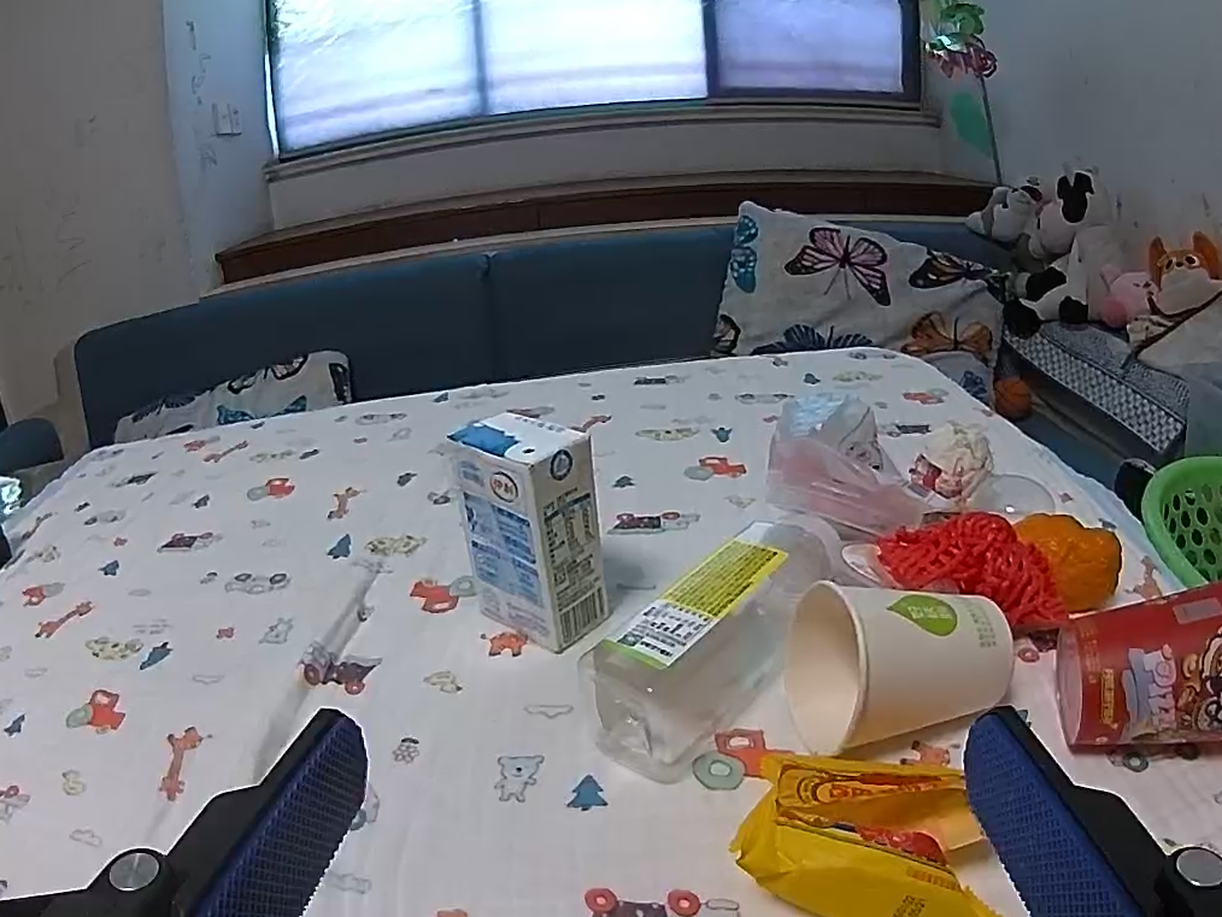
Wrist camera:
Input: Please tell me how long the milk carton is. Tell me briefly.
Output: Estimated 11.6 centimetres.
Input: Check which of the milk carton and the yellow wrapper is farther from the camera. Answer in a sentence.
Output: That would be the milk carton.
